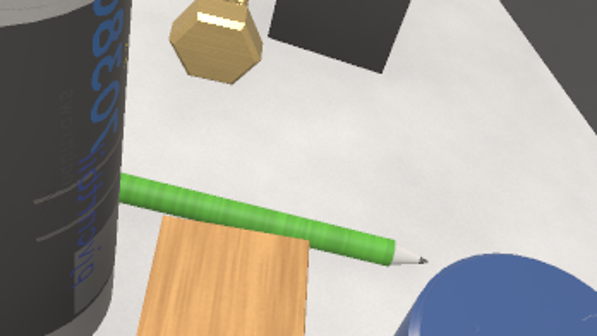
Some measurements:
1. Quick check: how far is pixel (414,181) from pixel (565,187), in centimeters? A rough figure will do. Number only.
6
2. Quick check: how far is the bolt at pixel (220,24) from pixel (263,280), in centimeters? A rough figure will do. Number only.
11
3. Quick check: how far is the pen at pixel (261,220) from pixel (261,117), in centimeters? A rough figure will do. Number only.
5
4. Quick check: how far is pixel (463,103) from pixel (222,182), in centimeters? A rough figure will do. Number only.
10
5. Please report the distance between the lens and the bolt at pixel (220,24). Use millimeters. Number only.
229
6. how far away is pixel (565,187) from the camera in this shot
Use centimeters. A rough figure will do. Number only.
25
